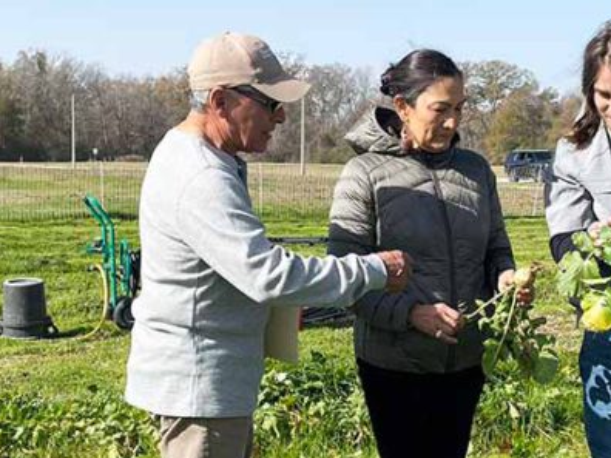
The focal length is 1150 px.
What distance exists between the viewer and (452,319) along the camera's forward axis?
3.25 metres

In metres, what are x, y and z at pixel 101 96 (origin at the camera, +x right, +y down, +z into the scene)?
(-11.07, -7.25, 66.60)

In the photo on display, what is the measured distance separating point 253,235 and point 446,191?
683 millimetres

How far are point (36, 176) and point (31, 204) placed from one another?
16.4ft

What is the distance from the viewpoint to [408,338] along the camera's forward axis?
3.35 meters

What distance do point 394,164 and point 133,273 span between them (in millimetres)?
7521

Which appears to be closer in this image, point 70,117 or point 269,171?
point 269,171

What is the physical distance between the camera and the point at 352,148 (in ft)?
11.5

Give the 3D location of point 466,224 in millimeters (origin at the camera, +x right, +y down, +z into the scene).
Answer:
(485, -16, 3452)

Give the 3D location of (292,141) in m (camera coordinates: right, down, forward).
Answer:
(-0.51, -3.82, 51.24)

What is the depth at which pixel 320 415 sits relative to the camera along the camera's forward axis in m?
5.96

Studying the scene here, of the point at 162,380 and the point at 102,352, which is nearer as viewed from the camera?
the point at 162,380

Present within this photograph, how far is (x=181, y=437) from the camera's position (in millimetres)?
3130

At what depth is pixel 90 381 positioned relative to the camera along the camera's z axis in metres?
8.23

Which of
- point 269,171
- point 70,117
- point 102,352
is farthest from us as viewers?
point 70,117

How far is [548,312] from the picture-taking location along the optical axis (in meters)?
11.4

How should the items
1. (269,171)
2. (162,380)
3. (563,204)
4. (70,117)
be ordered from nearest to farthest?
(162,380)
(563,204)
(269,171)
(70,117)

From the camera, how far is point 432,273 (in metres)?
3.43

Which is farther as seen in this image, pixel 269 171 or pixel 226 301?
pixel 269 171

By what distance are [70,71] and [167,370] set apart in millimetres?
67307

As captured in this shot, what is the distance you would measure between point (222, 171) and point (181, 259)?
0.26m

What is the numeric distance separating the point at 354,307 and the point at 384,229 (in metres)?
0.25

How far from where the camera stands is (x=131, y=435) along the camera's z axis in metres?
6.18
